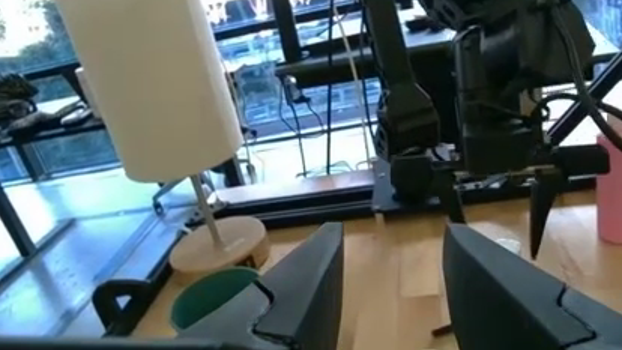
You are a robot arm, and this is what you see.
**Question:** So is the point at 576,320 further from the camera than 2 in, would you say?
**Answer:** yes

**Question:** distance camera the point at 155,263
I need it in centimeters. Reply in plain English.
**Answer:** The depth of the point at 155,263 is 74.1 cm.

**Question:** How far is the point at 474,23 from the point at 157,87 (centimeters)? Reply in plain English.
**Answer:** The actual distance between the point at 474,23 and the point at 157,87 is close to 35.5 cm.

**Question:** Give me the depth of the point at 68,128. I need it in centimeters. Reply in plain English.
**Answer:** The distance from the camera to the point at 68,128 is 210.0 cm.

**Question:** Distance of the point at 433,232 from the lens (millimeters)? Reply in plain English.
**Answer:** The z-distance from the camera to the point at 433,232 is 664 mm.

